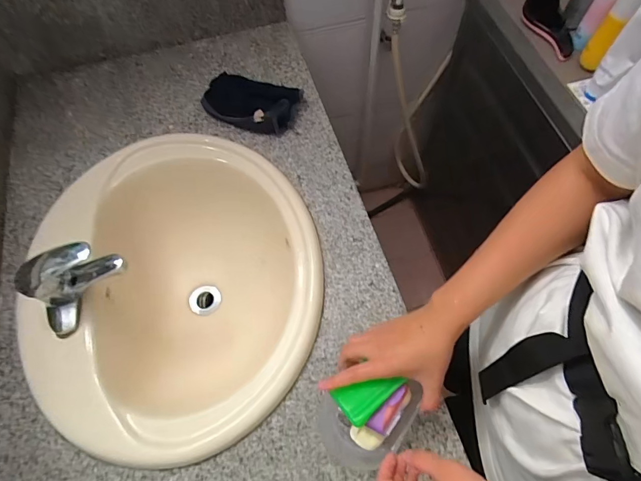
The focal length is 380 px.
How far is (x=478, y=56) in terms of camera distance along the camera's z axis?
91.9 cm

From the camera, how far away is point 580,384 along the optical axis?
309mm

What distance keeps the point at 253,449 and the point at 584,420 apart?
1.236 ft

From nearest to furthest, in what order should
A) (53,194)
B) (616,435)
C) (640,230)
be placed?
(640,230) → (616,435) → (53,194)

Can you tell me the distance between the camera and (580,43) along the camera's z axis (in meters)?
0.703

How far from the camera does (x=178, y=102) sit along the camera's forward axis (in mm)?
779

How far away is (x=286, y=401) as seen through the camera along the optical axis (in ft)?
1.681

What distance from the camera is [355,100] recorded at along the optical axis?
1145 millimetres

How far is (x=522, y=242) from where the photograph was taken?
399 mm

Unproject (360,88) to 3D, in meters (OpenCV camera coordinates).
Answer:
(0.117, -0.442, 1.119)

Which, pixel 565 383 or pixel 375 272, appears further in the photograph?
pixel 375 272

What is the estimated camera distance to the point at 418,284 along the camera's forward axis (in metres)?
1.378

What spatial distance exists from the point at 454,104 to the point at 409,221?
0.494 meters

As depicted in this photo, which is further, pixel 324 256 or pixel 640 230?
pixel 324 256

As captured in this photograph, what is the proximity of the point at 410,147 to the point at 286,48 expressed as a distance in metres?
0.556

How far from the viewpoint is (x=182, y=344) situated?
25.27 inches

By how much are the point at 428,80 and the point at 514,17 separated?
322 millimetres

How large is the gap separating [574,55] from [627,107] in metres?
0.534

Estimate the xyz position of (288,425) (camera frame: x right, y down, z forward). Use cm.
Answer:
(-4.2, 24.5, 50.1)

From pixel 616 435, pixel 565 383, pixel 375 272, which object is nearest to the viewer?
pixel 616 435

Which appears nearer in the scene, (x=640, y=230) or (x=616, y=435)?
(x=640, y=230)

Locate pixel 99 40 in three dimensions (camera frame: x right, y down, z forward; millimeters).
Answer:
(-455, -412, 814)

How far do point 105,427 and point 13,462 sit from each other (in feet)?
0.405
